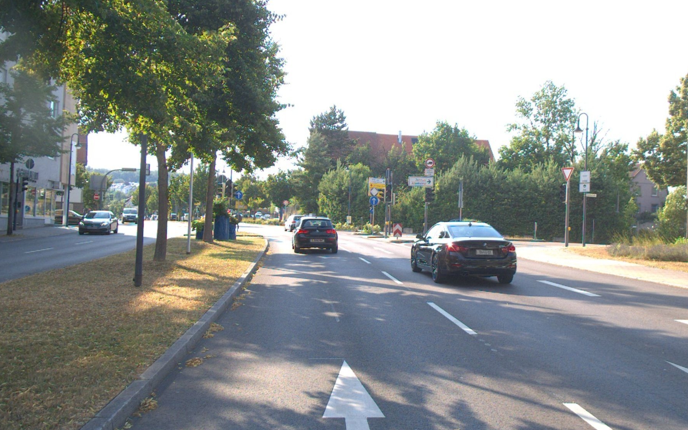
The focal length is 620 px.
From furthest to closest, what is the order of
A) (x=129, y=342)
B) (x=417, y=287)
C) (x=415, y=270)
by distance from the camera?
(x=415, y=270) > (x=417, y=287) > (x=129, y=342)

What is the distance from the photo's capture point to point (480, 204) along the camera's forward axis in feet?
189

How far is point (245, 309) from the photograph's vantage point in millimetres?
10254

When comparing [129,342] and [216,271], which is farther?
[216,271]

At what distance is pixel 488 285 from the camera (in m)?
14.3

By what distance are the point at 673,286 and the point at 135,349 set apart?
12984 mm

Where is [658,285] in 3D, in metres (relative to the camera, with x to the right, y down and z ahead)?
(7.51, 1.61, 14.83)

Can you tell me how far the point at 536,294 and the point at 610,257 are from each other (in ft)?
45.6

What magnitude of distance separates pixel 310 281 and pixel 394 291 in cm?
247

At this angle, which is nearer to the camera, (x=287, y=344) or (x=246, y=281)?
(x=287, y=344)

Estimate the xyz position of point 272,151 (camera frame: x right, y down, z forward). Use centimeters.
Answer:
(-311, -262, 2712)

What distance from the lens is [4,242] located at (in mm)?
29012

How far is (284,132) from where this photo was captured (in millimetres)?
30389

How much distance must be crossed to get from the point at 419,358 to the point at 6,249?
23.1 m

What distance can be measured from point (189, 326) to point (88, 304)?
2.80 m

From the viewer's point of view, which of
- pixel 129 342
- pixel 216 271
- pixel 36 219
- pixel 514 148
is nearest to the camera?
pixel 129 342

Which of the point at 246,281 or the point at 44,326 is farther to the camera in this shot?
the point at 246,281

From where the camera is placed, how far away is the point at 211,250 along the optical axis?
24204mm

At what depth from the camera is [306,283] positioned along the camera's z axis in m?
14.2

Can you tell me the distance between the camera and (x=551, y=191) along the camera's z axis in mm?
54143

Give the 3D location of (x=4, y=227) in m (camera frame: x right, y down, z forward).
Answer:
(-20.02, 0.70, 36.82)

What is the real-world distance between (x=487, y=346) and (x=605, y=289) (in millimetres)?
7327

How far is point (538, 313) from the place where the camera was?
33.4 ft
